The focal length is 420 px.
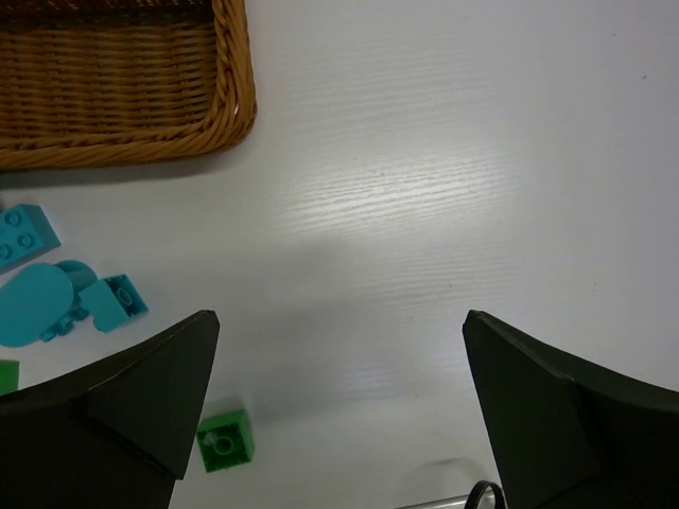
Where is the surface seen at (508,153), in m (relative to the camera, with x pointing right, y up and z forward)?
(0.119, 0.078, 0.306)

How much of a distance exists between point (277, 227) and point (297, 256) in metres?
0.03

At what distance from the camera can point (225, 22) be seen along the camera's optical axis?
0.752ft

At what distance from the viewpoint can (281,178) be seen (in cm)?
29.6

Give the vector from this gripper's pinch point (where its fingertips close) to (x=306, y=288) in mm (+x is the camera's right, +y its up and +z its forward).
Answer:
(-27, 0, 154)

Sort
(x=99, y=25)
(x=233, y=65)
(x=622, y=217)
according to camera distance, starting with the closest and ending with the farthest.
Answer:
(x=233, y=65)
(x=99, y=25)
(x=622, y=217)

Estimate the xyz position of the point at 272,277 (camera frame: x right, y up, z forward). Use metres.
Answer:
(-0.054, -0.013, 0.300)

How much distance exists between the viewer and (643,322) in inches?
12.70

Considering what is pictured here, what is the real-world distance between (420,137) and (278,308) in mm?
161

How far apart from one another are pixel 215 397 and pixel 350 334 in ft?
0.35

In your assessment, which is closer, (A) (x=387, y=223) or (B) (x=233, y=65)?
(B) (x=233, y=65)

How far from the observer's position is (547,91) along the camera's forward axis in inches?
12.02

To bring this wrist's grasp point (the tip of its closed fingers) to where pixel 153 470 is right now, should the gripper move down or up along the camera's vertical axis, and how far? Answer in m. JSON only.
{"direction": "down", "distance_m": 0.029}

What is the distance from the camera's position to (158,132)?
0.23 m

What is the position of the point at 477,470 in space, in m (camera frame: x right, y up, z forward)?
(0.102, -0.164, 0.322)

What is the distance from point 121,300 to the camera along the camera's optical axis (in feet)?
0.89

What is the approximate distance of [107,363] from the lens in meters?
0.10

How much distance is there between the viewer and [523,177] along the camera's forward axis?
0.31m

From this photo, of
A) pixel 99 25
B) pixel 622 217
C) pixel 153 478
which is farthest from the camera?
pixel 622 217

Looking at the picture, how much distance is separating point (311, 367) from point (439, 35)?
0.26 metres

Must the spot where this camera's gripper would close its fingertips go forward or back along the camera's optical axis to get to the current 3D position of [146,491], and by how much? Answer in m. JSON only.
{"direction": "back", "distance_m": 0.053}

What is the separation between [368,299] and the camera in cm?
30.6

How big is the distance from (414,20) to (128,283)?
0.28 metres

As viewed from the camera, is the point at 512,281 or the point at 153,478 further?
the point at 512,281

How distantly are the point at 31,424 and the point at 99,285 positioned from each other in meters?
0.23

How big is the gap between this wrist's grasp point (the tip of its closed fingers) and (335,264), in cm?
15.5

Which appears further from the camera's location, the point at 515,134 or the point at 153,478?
the point at 515,134
